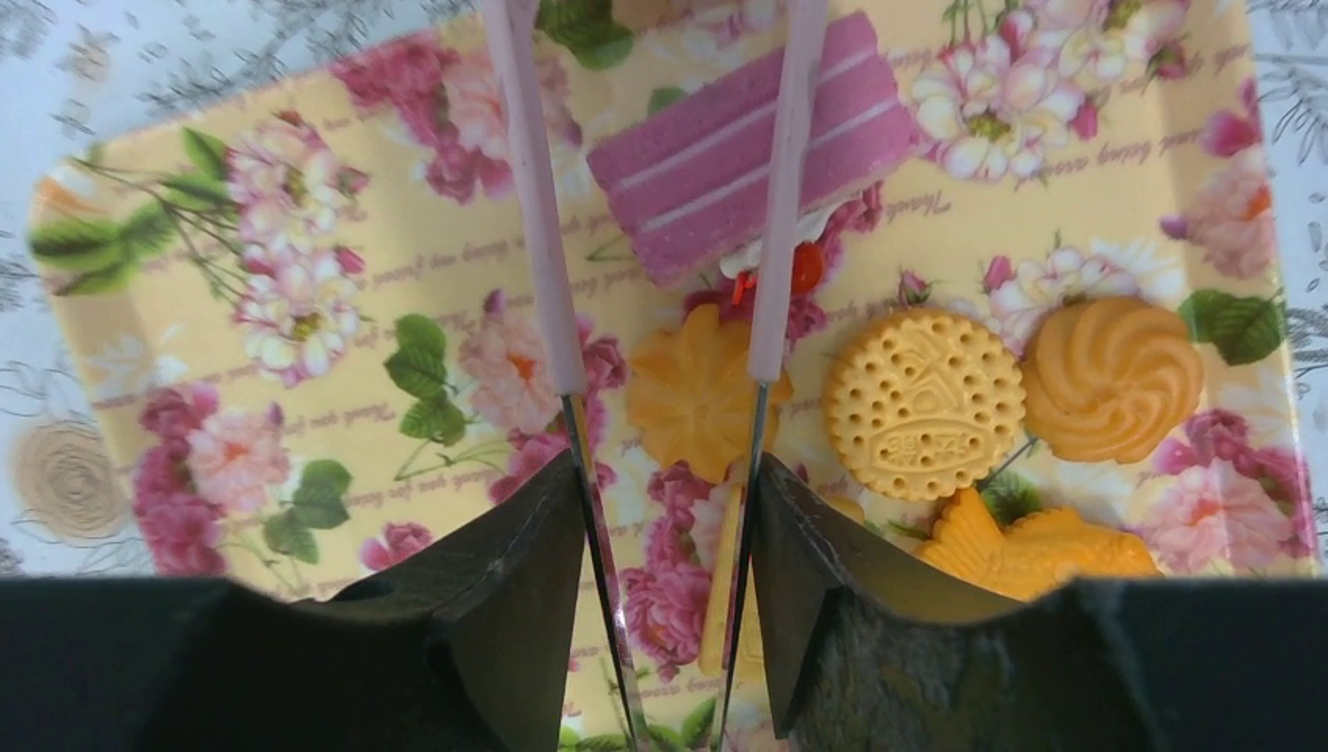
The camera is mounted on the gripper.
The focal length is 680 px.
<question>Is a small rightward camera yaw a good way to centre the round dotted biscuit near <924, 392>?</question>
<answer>yes</answer>
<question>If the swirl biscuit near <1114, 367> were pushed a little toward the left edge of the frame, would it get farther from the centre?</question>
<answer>no</answer>
